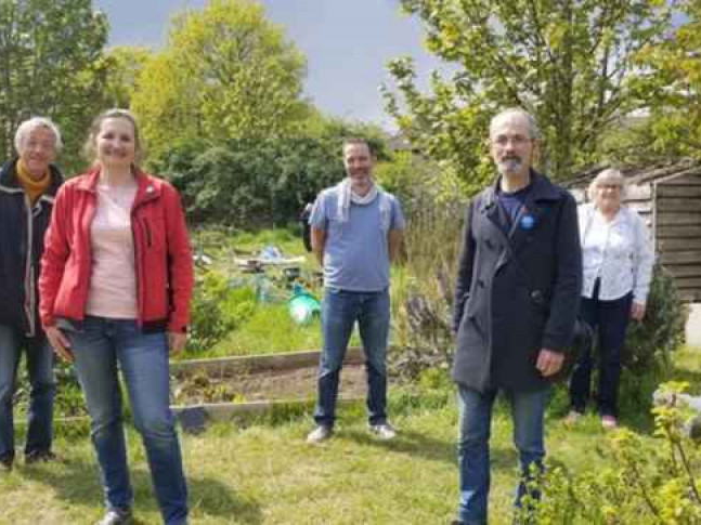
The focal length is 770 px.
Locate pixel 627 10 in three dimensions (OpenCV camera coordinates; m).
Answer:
(3.22, -2.93, 8.73)

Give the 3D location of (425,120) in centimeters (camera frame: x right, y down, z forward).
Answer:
(98, -186, 1000)

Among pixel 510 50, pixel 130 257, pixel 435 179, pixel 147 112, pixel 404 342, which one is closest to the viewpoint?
pixel 130 257

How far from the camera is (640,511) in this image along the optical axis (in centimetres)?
230

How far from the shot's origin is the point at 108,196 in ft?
10.3

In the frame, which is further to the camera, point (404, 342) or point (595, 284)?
point (404, 342)

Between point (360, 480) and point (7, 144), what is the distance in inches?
513

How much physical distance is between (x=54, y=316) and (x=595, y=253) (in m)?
3.15

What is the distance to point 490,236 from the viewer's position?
116 inches

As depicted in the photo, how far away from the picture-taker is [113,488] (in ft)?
11.4

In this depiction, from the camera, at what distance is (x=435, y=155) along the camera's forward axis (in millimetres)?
9888

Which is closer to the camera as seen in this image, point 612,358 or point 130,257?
point 130,257

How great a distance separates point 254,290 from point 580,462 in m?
7.41

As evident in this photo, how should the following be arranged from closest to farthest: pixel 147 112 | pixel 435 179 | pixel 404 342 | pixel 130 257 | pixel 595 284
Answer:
pixel 130 257
pixel 595 284
pixel 404 342
pixel 435 179
pixel 147 112

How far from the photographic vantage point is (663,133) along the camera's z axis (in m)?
7.83

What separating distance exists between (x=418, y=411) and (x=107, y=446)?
2.42 metres

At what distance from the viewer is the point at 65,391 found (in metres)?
5.46

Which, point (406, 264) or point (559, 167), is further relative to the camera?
point (559, 167)

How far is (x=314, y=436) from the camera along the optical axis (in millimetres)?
4636

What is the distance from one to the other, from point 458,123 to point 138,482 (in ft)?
21.5

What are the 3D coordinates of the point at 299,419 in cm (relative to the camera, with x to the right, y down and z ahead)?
(-33, 104, 511)

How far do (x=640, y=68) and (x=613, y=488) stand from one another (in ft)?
25.0

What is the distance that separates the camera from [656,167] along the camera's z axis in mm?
11569
